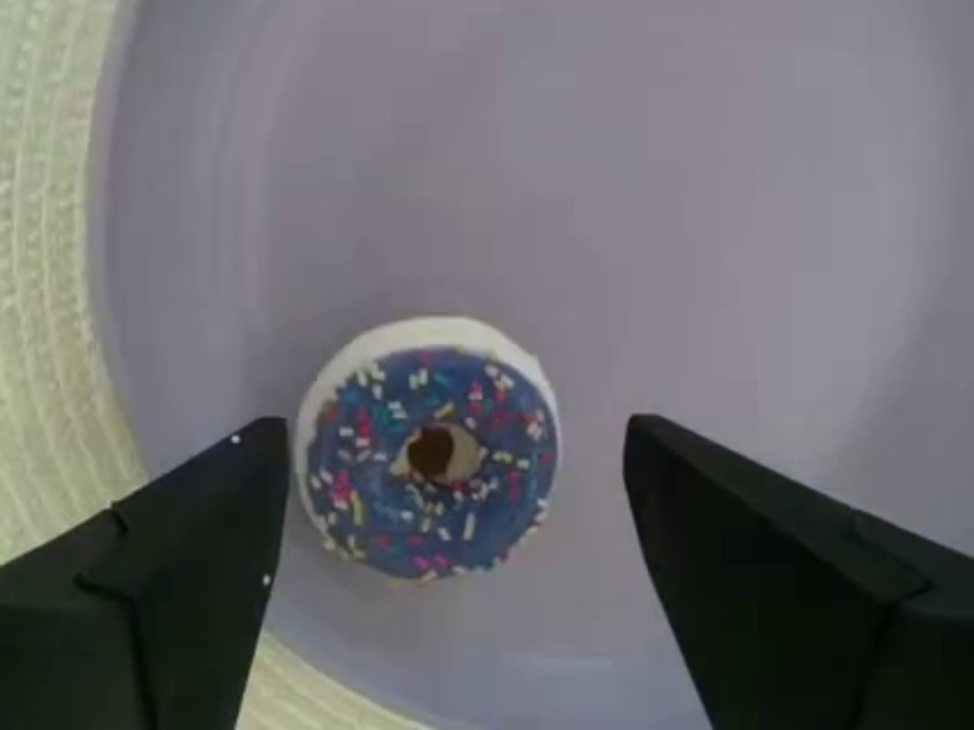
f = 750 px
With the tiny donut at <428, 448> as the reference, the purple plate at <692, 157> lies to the right in the picture.
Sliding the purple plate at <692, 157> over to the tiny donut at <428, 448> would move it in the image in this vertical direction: down.
